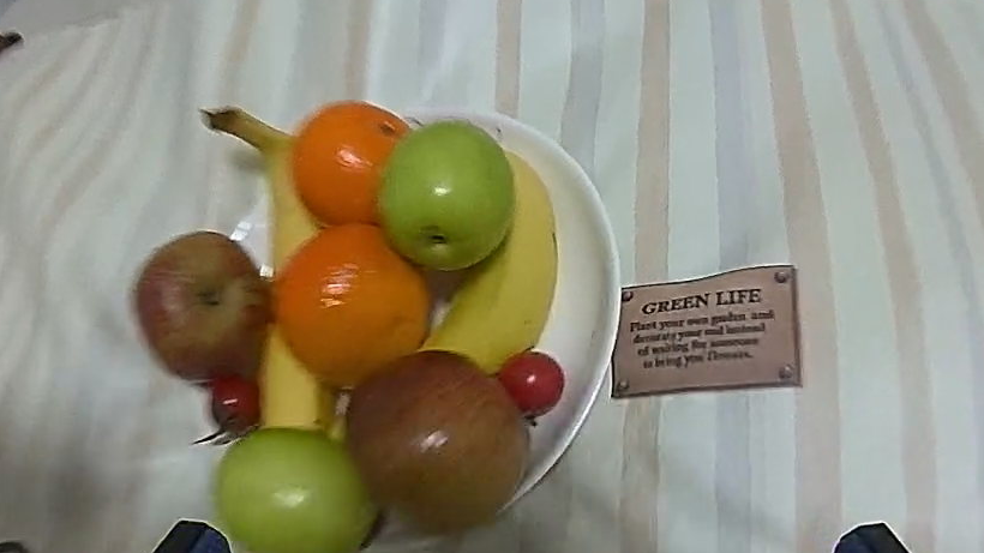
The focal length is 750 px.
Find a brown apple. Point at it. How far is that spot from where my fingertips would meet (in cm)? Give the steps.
Where the fingertips would meet: at (537, 523), depth ≈ 12.9 cm
Brown apple: at (439, 442), depth ≈ 22.5 cm
Ahead = object depth − fingertip depth = 22.5 − 12.9 = 9.6 cm
Right of the fingertips ≈ -2.9 cm
Down from the fingertips ≈ 0.1 cm
Distance = √(ahead² + right² + down²) = √(9.6² + (-2.9)² + 0.1²) = 10.0 cm
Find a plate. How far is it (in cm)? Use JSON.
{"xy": [595, 250], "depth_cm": 29.3}
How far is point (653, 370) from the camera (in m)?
0.273
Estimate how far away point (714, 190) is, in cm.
30.0
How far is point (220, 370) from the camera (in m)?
0.297
